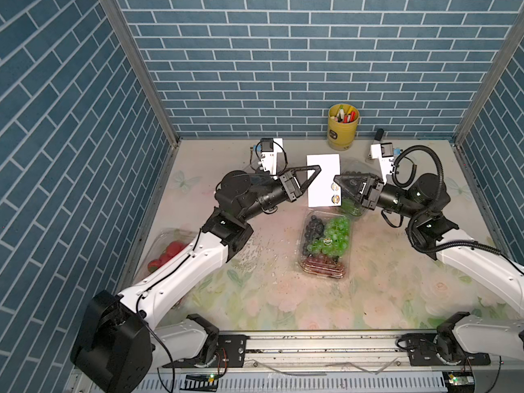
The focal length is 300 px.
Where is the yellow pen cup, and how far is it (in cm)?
(342, 122), 109.4 cm
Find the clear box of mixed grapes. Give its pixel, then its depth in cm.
(326, 236), 87.2 cm
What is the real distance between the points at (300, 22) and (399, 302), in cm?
86.6
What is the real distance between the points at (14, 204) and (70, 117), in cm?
23.7
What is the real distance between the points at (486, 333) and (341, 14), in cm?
86.3
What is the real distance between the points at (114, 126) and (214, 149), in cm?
37.8
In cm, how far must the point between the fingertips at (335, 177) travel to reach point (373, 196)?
10.1
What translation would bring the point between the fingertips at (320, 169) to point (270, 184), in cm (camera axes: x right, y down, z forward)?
-10.8, 3.1, -4.5
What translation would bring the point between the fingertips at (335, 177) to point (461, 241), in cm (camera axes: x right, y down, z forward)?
22.6, 11.6, -12.0
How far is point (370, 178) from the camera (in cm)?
65.2
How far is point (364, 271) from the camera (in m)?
0.89
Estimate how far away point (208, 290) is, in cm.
85.2
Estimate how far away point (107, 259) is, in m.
0.86
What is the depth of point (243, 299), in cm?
83.7
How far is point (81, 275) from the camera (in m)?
0.75
